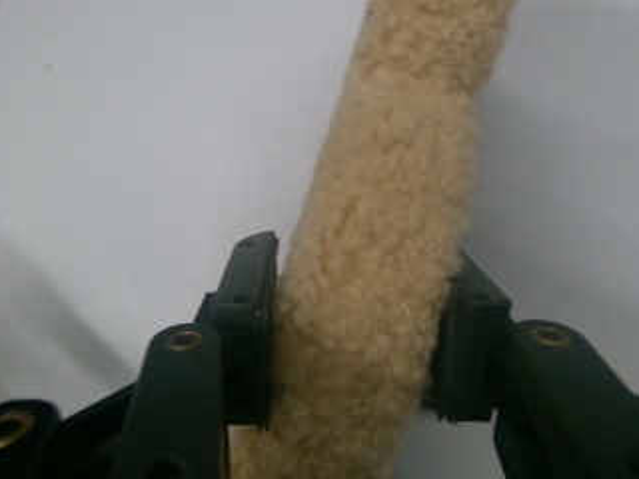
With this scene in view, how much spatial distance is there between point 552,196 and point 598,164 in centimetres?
2.3

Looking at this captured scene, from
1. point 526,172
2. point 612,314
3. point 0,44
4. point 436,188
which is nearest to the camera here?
point 436,188

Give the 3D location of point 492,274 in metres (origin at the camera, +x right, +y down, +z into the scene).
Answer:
(0.074, 0.015, 0.187)

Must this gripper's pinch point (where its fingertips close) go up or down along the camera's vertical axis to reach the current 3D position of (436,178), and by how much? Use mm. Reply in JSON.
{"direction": "up", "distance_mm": 19}

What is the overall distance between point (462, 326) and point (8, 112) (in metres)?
0.349

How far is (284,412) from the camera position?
86 mm

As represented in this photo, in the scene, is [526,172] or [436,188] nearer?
[436,188]

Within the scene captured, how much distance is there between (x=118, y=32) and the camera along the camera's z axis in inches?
11.48

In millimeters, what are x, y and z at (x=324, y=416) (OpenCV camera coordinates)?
(1, 35, 85)

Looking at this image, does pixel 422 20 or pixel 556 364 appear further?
pixel 422 20

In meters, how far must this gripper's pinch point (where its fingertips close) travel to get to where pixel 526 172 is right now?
0.125

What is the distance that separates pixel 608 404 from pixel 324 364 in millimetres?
46

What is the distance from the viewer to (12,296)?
0.254 metres

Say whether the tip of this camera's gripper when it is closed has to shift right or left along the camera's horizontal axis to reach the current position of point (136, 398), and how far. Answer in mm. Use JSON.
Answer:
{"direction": "left", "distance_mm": 29}

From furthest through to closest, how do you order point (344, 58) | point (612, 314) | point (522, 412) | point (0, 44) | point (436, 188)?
point (0, 44) > point (344, 58) > point (612, 314) > point (436, 188) > point (522, 412)

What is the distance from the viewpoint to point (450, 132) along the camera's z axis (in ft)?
0.295

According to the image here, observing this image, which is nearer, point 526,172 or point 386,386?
point 386,386

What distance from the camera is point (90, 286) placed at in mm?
240

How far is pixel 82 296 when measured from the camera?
0.787ft

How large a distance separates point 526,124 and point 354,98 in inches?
5.47

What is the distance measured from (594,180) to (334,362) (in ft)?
0.528

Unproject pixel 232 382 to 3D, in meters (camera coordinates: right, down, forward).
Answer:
(-0.016, 0.026, 0.078)

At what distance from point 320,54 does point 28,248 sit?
21.1 cm

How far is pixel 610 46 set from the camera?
0.201 m

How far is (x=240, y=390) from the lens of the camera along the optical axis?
0.257 feet

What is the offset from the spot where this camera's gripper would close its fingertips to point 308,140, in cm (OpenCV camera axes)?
(-1.1, -5.8, 11.6)

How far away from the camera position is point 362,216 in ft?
0.285
